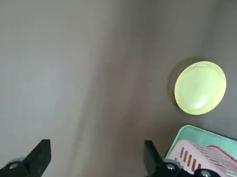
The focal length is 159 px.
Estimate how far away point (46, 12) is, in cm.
45.0
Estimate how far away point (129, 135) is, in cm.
56.4
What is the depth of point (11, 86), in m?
0.485
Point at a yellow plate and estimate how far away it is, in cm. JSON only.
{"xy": [200, 87], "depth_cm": 54.8}
